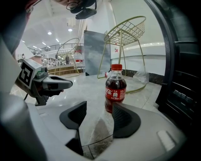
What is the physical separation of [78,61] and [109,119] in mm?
1311

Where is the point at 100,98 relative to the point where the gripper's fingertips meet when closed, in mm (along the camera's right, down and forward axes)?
(17, 51, 123)

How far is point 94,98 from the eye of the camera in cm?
23.2

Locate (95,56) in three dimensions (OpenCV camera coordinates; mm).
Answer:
(-53, -377, 799)

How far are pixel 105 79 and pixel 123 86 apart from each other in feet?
1.39

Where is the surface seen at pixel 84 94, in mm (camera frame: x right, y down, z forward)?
(-83, 98, 269)

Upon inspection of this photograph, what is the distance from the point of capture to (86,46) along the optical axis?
68.9cm

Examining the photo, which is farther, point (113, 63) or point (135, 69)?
point (113, 63)

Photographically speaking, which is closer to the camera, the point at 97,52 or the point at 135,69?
the point at 135,69

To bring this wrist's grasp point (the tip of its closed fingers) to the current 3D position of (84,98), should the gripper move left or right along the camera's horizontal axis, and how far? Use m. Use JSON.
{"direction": "left", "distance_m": 0.066}

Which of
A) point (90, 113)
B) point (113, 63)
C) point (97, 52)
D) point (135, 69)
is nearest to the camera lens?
point (90, 113)

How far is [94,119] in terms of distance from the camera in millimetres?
126

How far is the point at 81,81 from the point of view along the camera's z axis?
531 millimetres

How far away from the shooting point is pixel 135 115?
39 millimetres

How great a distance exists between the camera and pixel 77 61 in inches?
45.14

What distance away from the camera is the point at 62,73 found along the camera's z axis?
1.06m

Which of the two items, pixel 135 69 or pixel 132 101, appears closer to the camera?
pixel 132 101

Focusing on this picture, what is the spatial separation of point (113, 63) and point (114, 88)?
2.972 feet

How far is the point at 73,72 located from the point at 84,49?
712 millimetres

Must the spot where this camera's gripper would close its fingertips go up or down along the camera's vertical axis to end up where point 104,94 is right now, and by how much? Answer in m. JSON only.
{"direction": "down", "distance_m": 0.041}

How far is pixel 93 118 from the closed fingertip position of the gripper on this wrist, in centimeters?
8.2

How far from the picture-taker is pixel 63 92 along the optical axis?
28.4 cm

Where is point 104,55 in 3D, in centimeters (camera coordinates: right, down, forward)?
(10.5, -44.3, 85.2)

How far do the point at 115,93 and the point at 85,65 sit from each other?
749mm

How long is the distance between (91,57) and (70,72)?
741mm

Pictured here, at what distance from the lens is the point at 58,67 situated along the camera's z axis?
1259 mm

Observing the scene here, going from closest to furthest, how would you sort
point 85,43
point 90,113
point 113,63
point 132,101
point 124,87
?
point 124,87
point 90,113
point 132,101
point 85,43
point 113,63
